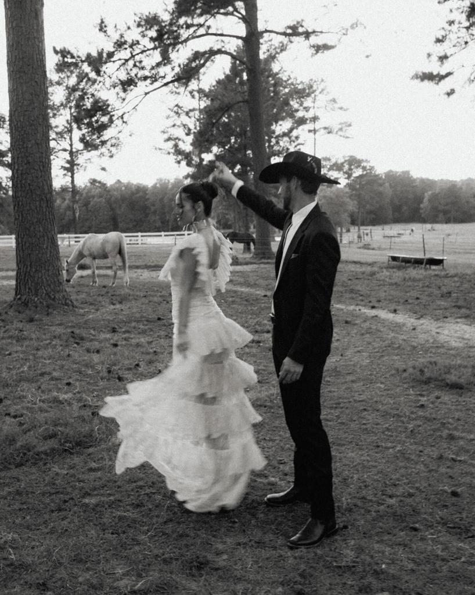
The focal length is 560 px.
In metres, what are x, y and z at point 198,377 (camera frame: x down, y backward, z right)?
(0.54, -3.78, -0.26)

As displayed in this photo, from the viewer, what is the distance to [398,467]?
444 centimetres

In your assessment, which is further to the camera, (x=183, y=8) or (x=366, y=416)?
(x=183, y=8)

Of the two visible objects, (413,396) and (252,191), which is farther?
(413,396)

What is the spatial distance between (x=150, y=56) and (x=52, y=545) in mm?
18380

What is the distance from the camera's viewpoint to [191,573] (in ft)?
9.98

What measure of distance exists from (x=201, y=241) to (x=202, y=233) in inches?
4.9

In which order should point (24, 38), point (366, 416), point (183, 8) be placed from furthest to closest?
point (183, 8), point (24, 38), point (366, 416)

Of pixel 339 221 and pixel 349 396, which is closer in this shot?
pixel 349 396

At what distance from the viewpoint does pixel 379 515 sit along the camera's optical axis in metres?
3.71

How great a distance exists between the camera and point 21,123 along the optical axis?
9922mm

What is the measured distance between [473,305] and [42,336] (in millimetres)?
8448

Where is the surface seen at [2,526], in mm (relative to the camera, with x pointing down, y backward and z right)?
(1423, -3520, -1468)

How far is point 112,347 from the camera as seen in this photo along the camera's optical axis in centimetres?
821

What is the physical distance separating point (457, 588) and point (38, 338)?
275 inches

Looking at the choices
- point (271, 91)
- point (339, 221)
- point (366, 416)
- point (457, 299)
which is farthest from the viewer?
point (339, 221)

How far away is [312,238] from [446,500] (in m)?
2.09

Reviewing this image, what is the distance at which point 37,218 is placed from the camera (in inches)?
395

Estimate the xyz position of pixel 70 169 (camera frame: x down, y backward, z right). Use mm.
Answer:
(-9258, -40906, -12099)

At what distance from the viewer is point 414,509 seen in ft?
12.3

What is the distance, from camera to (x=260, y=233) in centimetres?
2377

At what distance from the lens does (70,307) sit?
10461 mm

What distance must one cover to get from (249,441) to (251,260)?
61.9 feet
